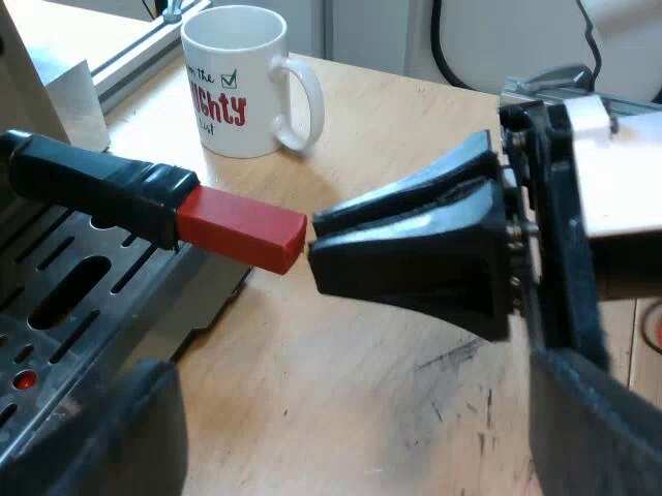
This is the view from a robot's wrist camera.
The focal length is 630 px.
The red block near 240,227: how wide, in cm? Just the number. 2.4
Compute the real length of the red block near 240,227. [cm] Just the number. 4.9
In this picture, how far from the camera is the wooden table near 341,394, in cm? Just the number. 35.9
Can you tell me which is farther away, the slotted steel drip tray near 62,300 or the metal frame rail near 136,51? metal frame rail
